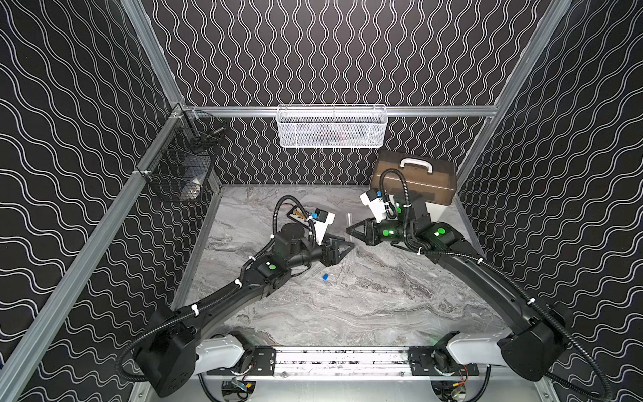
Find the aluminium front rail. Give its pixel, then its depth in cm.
(289, 363), 77.2 cm
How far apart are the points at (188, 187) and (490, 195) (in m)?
1.14
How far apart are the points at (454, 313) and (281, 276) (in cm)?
63.9
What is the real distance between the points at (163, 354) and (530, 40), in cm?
126.3
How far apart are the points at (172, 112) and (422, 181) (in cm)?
95.9
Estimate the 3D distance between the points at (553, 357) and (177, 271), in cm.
107.8
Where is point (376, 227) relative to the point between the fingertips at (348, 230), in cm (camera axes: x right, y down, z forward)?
6.4, -1.3, -7.9
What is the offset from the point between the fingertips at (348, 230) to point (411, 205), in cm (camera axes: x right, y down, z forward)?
12.2, -6.7, -17.6
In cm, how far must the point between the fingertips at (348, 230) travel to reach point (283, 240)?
23.1
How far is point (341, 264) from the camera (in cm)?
97.1
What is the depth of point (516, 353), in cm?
43.6
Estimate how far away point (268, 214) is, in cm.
111.9
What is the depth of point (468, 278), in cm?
49.1
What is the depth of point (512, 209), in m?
0.87
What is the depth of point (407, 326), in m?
0.83
